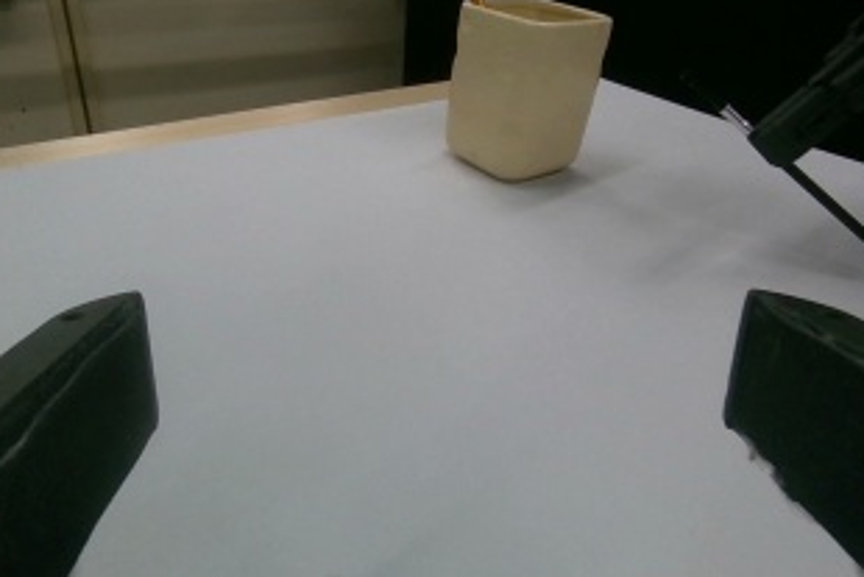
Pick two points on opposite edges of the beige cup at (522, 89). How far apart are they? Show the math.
Physical size ≈ 9.9 cm
Endpoints: (453, 78), (593, 101)
Apparent size = sqrt((593 - 453)^2 + (101 - 78)^2) = 142 px
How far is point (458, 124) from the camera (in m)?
0.443
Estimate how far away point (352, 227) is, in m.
0.366
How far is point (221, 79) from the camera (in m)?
1.587
